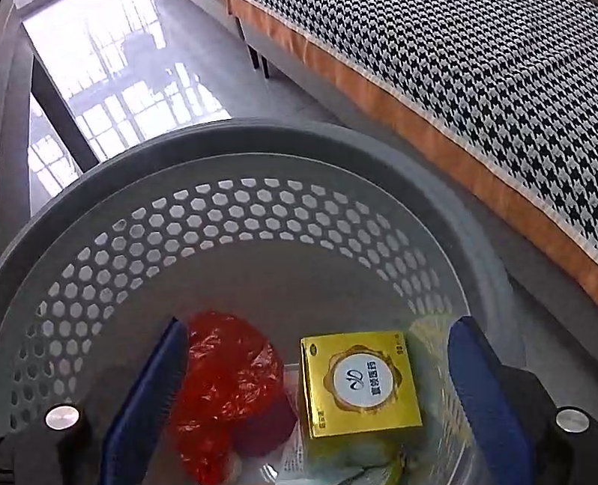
the surface at x=142, y=32/the surface at x=324, y=281 farther from lens: the surface at x=142, y=32
depth at the surface at x=109, y=24: 219.7 cm
closer to viewer the surface at x=149, y=244 vs the surface at x=584, y=144: the surface at x=149, y=244
range to the surface at x=503, y=272: 15.7 cm
the surface at x=123, y=307 camera distance: 28.6 cm
